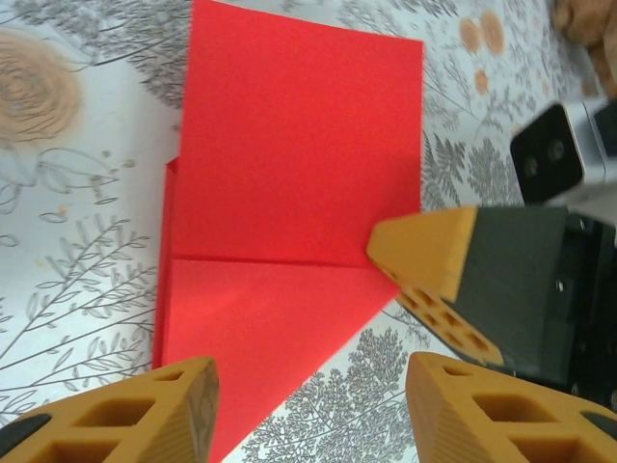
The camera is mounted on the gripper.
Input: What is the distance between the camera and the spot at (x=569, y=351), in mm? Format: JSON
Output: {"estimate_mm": 124}
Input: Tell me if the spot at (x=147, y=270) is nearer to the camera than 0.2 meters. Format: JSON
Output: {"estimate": true}
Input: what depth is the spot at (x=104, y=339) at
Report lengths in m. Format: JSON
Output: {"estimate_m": 0.146}
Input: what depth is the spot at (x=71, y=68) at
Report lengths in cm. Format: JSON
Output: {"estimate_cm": 14.4}
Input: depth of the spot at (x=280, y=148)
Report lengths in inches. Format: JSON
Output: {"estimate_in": 5.8}
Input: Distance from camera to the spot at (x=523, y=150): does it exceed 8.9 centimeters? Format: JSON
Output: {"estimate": true}
